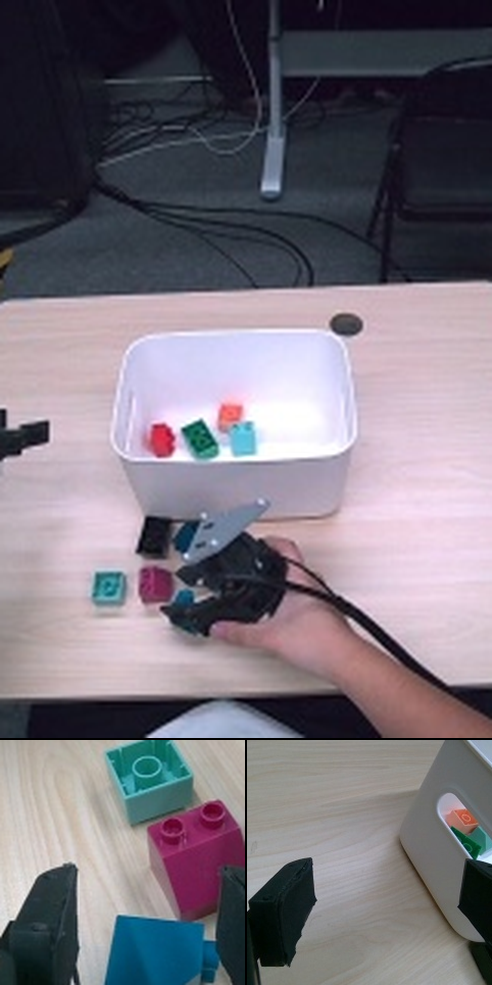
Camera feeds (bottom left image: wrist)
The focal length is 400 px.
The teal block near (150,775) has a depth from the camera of 17.6 cm.
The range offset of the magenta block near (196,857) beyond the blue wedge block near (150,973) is 2.6 cm.
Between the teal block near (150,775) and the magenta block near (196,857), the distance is 4.8 cm.
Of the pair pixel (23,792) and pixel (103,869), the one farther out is pixel (23,792).
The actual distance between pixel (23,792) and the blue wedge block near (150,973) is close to 12.9 cm.
